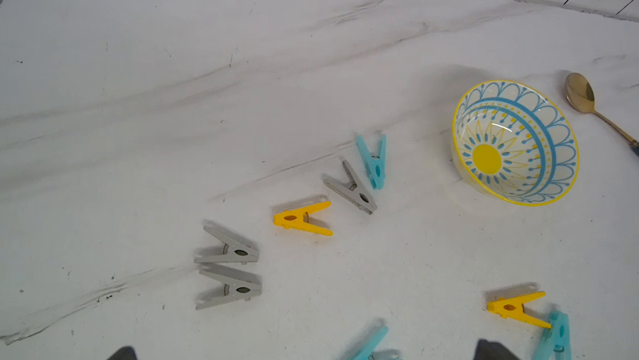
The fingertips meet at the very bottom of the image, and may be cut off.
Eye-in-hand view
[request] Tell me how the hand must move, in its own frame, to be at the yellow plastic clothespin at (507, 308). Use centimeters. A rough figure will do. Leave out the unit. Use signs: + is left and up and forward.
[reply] [-19, -16, 16]
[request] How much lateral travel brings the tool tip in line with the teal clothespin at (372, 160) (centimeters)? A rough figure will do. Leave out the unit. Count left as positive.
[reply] -8
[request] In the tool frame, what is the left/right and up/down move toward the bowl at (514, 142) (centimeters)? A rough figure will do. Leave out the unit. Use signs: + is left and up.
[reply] [-23, -5]
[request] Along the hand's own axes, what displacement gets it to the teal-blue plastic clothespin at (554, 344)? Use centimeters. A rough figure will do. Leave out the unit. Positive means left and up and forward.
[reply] [-23, -18, 14]
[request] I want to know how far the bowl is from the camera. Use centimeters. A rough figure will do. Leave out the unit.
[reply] 36
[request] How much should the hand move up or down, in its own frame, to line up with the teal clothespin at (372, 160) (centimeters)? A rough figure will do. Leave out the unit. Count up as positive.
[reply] -6
